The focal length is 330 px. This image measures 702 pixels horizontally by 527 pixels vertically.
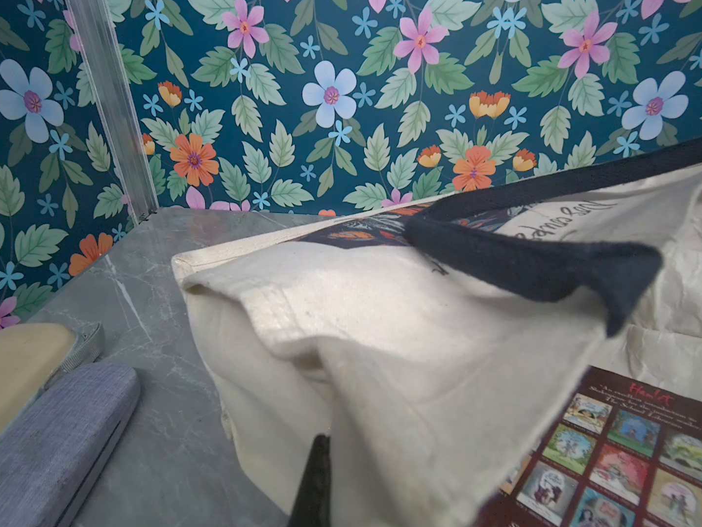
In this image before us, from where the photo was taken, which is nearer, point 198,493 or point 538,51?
point 198,493

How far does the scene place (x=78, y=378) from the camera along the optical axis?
241mm

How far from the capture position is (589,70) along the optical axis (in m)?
0.495

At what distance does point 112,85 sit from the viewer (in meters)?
0.505

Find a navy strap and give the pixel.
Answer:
[521, 251]

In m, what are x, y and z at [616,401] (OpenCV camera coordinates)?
(0.168, 0.082, 0.214)

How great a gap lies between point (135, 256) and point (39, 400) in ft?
0.824

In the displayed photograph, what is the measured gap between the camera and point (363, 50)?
0.490 meters

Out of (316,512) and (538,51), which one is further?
(538,51)

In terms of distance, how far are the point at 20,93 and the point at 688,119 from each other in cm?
92.9

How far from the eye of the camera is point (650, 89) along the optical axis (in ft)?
1.649

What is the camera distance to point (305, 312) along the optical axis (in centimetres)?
9.5

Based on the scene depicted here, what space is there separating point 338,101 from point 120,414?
47.4 cm

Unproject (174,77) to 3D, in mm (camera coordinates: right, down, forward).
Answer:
(-283, -277, 514)

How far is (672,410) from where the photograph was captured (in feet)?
0.670

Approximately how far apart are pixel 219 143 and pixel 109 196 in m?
0.200

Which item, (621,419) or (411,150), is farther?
(411,150)

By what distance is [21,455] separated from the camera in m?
0.190
